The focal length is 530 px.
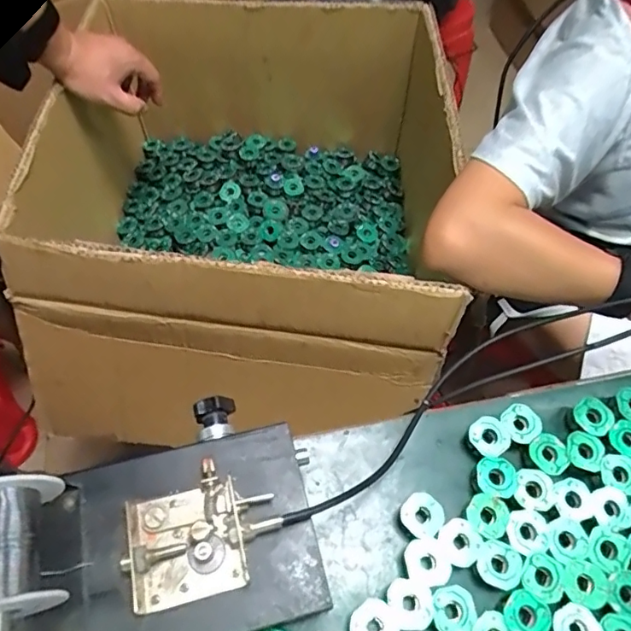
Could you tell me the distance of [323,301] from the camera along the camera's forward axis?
19.40 inches

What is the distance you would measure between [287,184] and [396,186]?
174 millimetres

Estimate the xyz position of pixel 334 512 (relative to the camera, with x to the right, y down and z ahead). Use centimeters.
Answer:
(1.5, 15.4, 41.4)

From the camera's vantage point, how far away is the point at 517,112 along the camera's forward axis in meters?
0.484

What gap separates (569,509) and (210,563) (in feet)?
0.883

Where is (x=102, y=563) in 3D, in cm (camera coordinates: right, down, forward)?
(-12.9, 15.1, 32.2)

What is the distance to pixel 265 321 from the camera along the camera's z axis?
0.516 m

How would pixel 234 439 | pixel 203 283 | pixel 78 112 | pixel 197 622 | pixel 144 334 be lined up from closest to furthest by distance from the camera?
pixel 197 622 < pixel 234 439 < pixel 203 283 < pixel 144 334 < pixel 78 112

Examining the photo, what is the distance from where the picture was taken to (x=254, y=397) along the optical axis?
58.2cm

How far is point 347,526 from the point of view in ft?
1.347

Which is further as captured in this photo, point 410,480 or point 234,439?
point 410,480

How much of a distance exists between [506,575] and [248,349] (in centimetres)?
30.3

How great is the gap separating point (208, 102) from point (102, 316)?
1.489ft

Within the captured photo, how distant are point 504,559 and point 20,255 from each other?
0.472 metres

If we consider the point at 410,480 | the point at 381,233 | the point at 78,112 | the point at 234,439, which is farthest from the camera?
the point at 381,233

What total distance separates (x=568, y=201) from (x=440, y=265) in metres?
0.246

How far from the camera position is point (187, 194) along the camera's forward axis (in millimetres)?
807

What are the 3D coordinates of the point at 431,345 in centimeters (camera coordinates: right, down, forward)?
(11.5, 2.9, 52.4)

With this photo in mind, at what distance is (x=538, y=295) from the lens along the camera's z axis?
47.0cm

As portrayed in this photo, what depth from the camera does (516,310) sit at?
0.757m

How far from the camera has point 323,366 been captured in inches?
21.96

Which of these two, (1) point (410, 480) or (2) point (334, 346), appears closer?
(1) point (410, 480)
